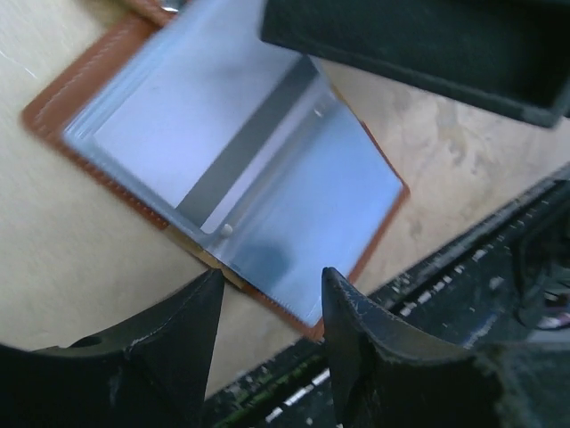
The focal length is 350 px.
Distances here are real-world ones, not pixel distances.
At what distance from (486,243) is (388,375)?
0.26m

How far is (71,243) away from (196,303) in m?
0.05

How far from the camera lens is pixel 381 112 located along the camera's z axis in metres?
0.19

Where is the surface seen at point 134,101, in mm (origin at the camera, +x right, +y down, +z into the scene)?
(-52, -39, 115)

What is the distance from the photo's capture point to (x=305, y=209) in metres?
0.16

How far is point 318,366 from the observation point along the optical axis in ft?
0.64

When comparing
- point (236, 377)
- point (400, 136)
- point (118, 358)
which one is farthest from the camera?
point (400, 136)

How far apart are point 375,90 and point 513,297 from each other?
240 mm

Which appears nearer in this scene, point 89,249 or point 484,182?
point 89,249

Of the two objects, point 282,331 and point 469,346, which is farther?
point 469,346

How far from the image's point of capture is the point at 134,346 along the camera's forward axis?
0.221 feet

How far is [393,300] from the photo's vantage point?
0.733 ft

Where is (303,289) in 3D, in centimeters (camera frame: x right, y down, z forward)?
(0.7, 3.5, 16.7)

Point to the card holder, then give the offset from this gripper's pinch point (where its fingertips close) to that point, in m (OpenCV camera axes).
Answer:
(232, 152), offset (-0.014, -0.050, -0.013)

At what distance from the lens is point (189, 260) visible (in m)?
0.14

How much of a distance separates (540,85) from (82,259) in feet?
0.48

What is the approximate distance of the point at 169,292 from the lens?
14.1cm

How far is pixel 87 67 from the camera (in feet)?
0.38
